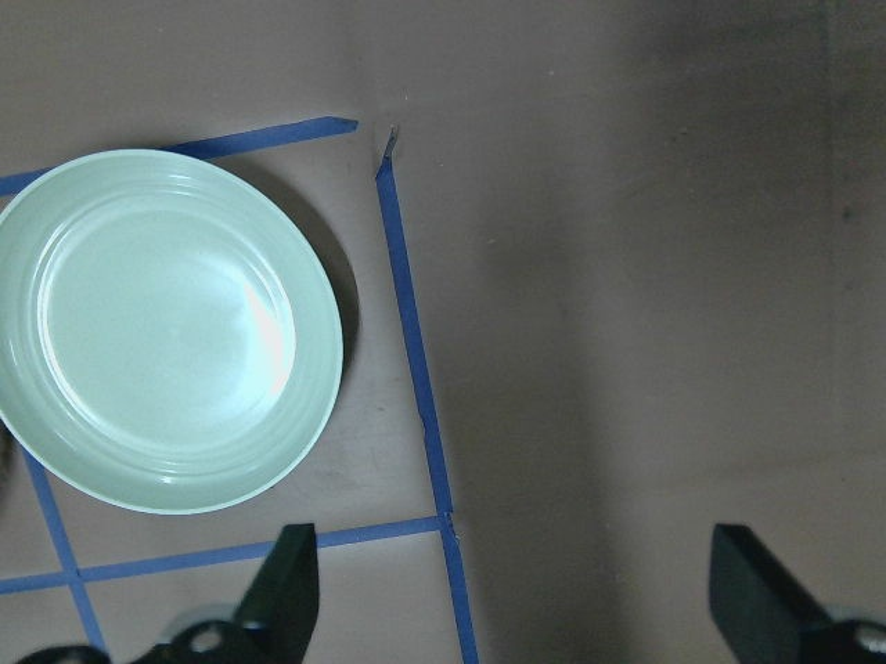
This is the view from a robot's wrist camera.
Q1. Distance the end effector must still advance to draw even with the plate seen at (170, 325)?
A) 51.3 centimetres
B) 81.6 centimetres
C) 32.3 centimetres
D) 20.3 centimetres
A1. D

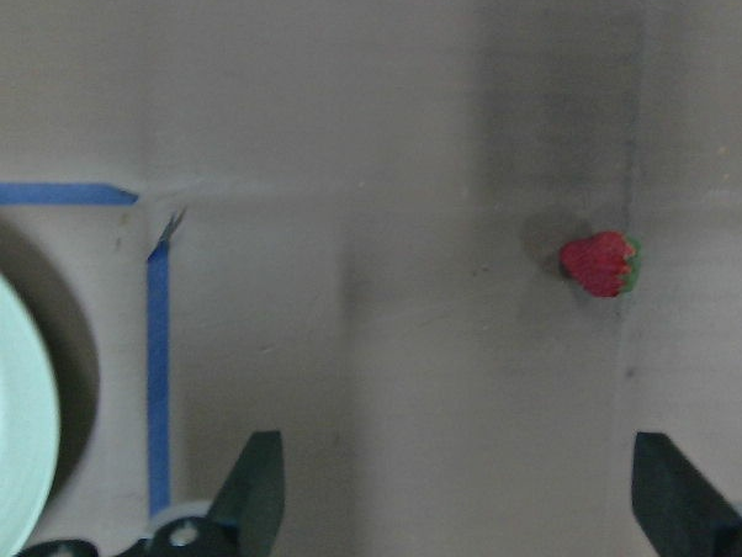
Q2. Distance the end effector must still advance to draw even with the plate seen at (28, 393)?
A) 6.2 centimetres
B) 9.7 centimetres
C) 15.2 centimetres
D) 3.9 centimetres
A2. B

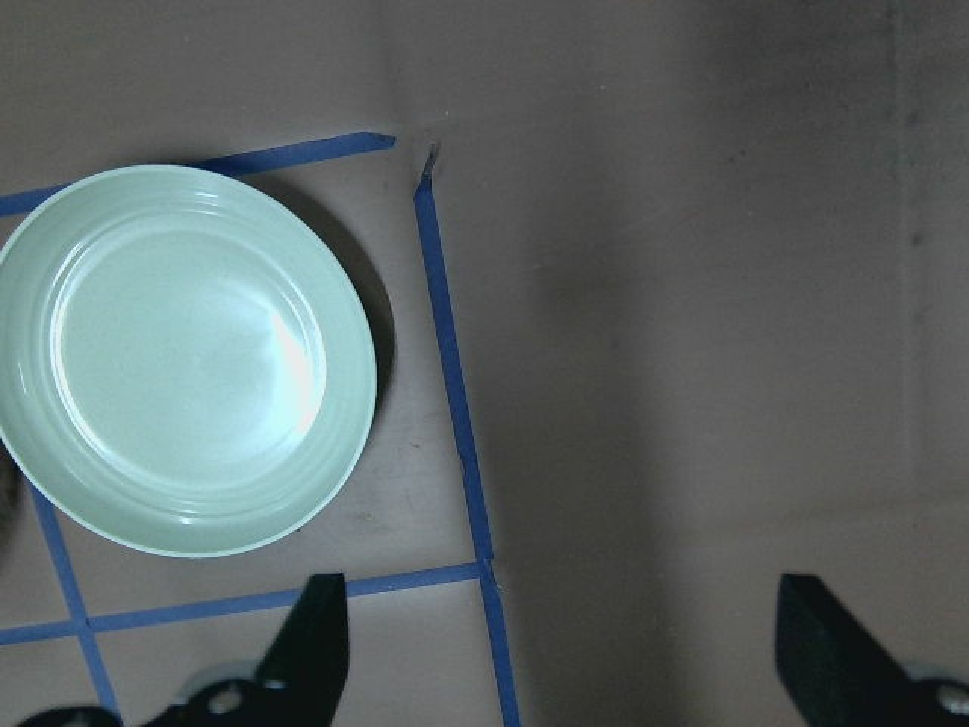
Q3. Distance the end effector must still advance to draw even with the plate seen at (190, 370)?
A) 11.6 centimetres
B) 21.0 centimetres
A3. B

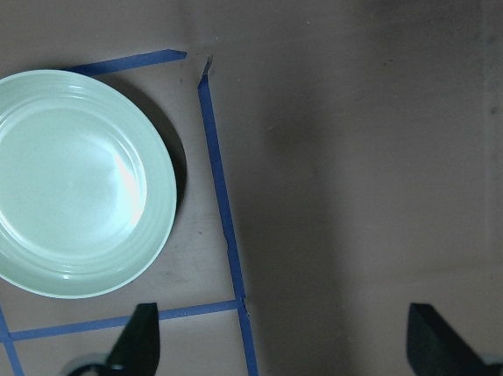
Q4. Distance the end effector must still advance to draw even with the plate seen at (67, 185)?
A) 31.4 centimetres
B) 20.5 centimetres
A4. B

